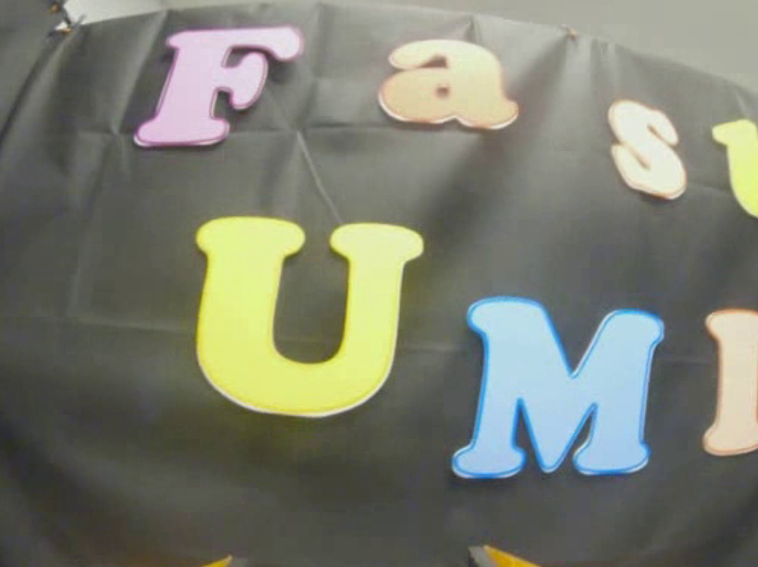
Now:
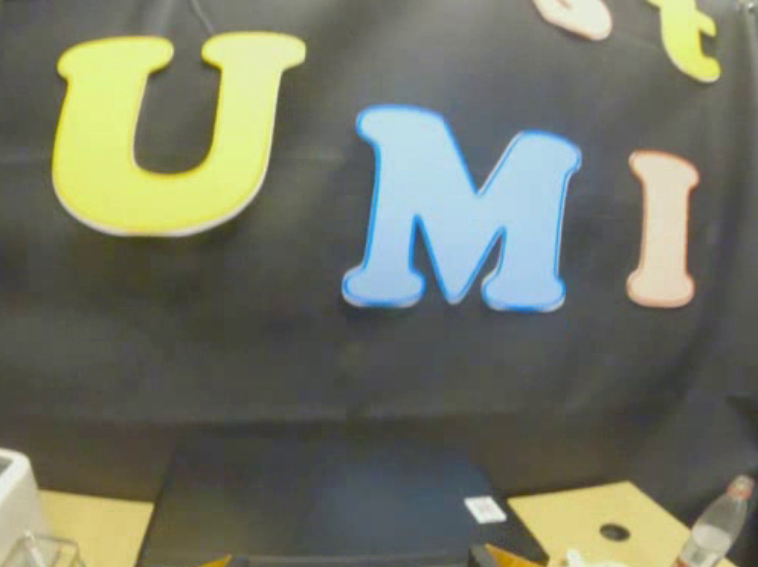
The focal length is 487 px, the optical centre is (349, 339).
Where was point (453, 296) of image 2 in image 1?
[549, 466]
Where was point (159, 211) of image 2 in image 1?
[296, 395]
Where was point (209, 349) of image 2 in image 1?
[335, 510]
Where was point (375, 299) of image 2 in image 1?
[482, 472]
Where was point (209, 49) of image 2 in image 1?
[337, 239]
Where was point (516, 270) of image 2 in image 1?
[605, 440]
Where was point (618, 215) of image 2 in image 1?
[696, 376]
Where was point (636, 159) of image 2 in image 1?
[712, 319]
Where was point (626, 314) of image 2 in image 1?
[702, 464]
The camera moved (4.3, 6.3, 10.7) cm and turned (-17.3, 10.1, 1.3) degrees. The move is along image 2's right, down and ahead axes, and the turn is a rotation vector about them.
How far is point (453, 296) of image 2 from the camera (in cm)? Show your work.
In image 1: (549, 466)
Lens distortion: too large to triangulate
Estimated depth ≈ 69.1 cm
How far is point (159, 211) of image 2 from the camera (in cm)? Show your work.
In image 1: (296, 395)
Lens distortion: too large to triangulate
Estimated depth ≈ 59.2 cm
